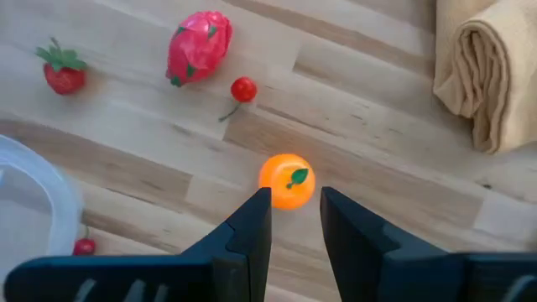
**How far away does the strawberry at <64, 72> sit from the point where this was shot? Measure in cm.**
25.9 cm

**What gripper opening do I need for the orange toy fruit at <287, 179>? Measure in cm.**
5.2 cm

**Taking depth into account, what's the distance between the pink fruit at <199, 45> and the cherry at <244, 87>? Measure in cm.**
5.4 cm

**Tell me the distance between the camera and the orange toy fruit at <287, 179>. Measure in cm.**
24.3 cm

